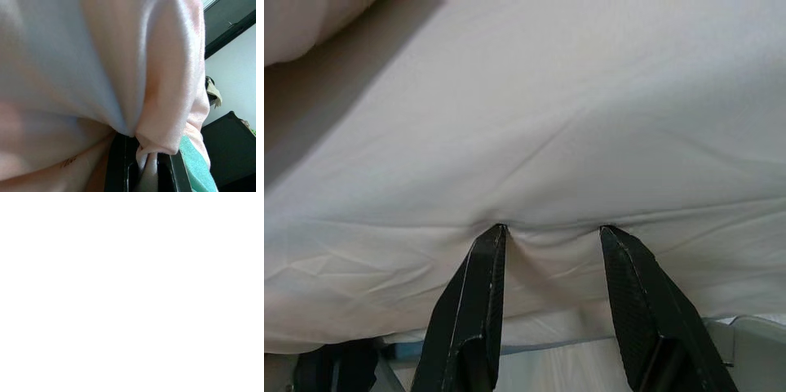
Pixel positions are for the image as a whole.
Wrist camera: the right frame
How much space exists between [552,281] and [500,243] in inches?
1.87

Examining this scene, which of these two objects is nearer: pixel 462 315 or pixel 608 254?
pixel 462 315

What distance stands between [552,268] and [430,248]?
47 mm

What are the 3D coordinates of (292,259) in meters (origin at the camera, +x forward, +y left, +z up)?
(0.130, 0.092, -0.027)

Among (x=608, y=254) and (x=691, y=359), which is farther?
(x=608, y=254)

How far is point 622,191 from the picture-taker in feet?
0.298

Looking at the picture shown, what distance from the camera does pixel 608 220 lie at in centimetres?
10.2

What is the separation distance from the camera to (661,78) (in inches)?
3.18

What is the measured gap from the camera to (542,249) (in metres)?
0.123

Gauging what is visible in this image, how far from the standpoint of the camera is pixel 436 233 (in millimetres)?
107

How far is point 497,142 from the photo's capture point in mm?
87

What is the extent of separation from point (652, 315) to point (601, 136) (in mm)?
42

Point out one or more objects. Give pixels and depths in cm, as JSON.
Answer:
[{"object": "cream sheet", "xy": [590, 122], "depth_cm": 7.9}]

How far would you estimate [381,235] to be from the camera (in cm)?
11.0

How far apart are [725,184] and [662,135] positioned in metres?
0.031

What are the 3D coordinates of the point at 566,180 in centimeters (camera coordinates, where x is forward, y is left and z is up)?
(9.0, -1.1, 0.3)

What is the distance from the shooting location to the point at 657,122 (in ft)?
0.255
